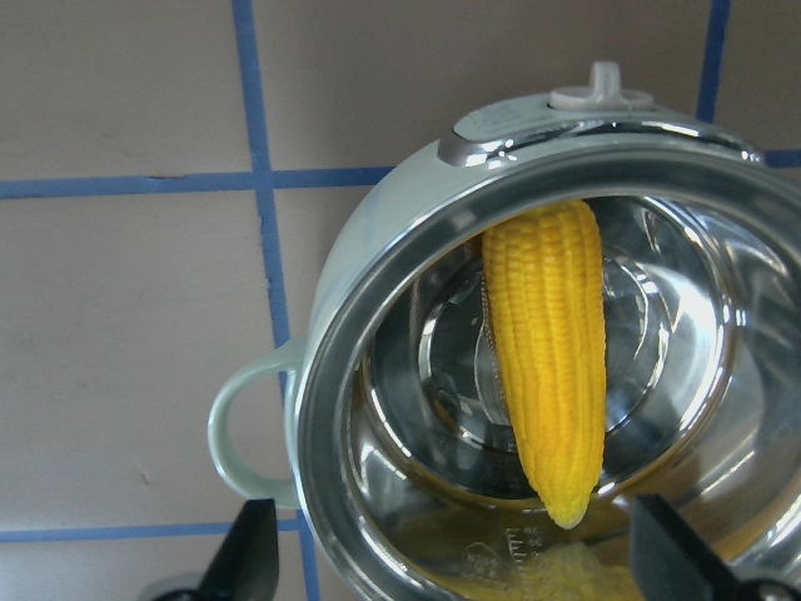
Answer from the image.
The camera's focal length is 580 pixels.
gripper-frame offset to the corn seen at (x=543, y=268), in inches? 1.8 inches right, 2.5 inches up, 3.4 inches forward
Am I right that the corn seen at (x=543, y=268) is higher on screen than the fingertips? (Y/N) Y
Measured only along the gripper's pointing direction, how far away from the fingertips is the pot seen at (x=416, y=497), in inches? ~5.0 inches
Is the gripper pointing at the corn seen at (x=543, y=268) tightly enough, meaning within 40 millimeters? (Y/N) N
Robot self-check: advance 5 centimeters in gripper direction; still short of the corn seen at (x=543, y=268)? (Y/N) Y
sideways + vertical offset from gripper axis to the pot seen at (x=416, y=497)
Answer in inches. 0.3 inches left, 2.2 inches down
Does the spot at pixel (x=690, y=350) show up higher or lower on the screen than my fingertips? higher
